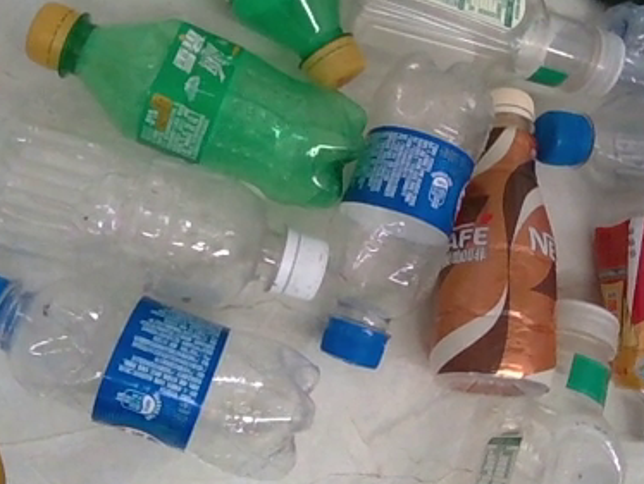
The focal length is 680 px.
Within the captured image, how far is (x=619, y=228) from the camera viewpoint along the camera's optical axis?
36.9 centimetres

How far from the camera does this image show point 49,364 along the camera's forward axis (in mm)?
276

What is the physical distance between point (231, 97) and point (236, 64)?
17 millimetres

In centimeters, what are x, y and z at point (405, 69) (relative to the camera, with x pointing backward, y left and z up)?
(-33.7, -4.2, 8.7)

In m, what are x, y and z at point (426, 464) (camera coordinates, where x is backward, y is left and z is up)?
(-0.355, -0.054, -0.115)

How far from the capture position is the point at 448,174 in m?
0.323

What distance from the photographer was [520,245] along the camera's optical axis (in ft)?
1.064

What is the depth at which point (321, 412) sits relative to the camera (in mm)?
346

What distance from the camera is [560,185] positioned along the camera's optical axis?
0.402m

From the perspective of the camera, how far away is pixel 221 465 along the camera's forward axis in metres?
0.292

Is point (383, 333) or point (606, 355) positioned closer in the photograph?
point (383, 333)

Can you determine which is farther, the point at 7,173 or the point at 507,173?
the point at 507,173

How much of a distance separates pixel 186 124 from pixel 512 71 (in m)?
0.181

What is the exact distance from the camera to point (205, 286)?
0.302m

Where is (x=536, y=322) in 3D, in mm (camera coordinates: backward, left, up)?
(-315, -100, -37)

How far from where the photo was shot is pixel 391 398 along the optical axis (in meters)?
0.357

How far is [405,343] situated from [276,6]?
186 millimetres

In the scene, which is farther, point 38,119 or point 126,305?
point 38,119

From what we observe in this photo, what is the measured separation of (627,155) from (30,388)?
31.7 cm

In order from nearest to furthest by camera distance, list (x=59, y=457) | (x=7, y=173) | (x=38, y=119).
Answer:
1. (x=7, y=173)
2. (x=59, y=457)
3. (x=38, y=119)

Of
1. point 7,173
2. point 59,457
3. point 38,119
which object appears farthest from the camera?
point 38,119

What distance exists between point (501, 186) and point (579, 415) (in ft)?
0.382
